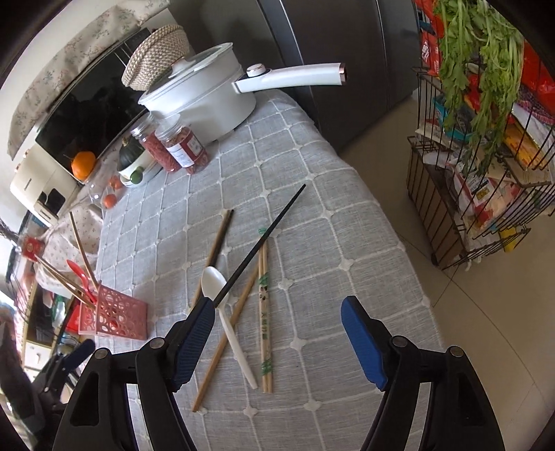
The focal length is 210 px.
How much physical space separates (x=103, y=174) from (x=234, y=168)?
418 mm

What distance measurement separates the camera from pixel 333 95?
468mm

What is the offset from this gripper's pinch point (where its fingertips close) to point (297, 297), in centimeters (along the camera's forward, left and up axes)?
(9.9, -1.9, -2.2)

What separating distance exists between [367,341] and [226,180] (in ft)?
1.097

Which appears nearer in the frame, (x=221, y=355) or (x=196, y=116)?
(x=221, y=355)

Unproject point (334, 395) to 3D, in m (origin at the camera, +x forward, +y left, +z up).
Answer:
(0.167, -0.054, -0.149)

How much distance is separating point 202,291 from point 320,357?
0.535 ft

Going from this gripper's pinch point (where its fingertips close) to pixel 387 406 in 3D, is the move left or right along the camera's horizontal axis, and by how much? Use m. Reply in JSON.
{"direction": "right", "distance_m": 0.030}

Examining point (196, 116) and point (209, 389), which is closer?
point (209, 389)

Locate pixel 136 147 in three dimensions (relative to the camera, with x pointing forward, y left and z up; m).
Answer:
(0.385, 0.336, 0.228)

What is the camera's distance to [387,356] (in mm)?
64

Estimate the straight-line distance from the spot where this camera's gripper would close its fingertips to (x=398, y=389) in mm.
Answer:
90

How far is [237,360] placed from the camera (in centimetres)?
21.6

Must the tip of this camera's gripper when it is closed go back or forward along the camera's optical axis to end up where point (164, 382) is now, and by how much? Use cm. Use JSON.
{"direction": "back", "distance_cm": 7.7}

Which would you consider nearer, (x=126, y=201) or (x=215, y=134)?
(x=215, y=134)

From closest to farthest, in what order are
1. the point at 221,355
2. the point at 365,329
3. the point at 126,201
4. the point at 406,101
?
the point at 365,329
the point at 221,355
the point at 126,201
the point at 406,101

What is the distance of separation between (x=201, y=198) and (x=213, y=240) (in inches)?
3.80

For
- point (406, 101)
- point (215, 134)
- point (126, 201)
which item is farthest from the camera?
point (406, 101)

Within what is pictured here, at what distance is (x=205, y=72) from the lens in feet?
0.872

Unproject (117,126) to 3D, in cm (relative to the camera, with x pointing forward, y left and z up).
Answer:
(41.7, 47.3, 34.4)

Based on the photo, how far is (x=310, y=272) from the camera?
0.236 m

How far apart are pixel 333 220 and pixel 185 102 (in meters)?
0.332

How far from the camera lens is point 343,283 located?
217 millimetres

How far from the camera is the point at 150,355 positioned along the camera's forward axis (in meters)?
0.062

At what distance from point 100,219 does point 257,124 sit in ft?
1.944

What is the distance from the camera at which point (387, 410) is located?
0.133 ft

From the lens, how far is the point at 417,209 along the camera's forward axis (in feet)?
1.595
